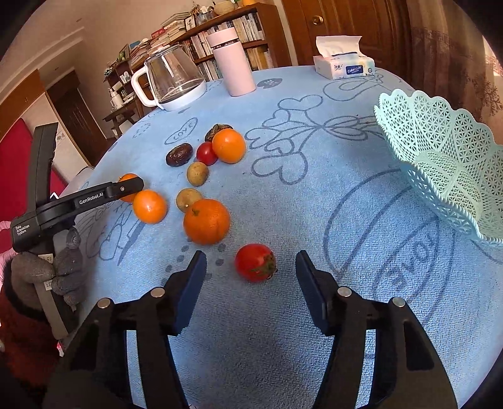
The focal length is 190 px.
So to get the orange seen at [207, 220] to the red cherry tomato seen at [205, 154], are we moving it closer to the camera or farther from the camera?
Farther

Is the orange seen at [207, 220] slimmer than 7.3 cm? Reply YES or NO.
YES

Which direction in the image, down or up, should the red cherry tomato seen at [205, 154] be moved toward the orange seen at [207, 220]?
Down

